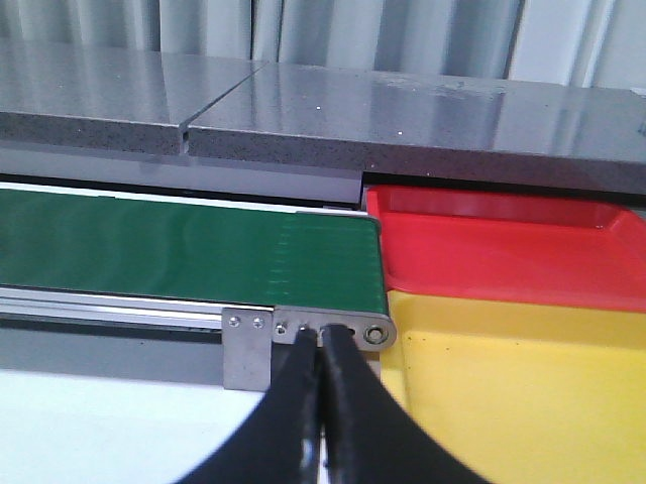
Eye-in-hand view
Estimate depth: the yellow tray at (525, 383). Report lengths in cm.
36.8 cm
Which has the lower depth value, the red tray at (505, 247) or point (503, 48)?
the red tray at (505, 247)
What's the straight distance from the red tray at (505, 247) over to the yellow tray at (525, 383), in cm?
22.6 cm
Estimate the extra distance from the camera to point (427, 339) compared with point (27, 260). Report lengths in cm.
5.3 cm
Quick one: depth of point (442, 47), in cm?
116.7 cm
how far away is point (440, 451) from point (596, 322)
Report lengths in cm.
40.3 cm
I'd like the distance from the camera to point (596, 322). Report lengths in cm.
40.9 cm
